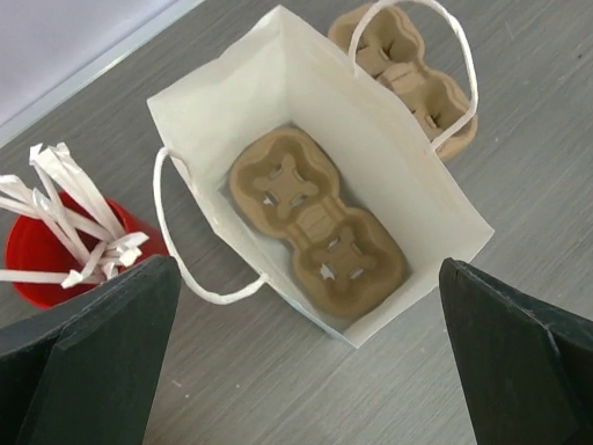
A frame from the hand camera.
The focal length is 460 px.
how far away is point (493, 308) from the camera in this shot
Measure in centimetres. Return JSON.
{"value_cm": 10.3}
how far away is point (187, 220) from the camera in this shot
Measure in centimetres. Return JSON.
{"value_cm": 55.4}
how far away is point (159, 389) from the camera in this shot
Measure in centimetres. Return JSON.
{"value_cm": 51.1}
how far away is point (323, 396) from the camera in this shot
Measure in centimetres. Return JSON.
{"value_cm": 50.5}
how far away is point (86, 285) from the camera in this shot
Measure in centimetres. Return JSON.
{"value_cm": 43.9}
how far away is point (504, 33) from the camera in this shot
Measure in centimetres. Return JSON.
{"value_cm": 60.4}
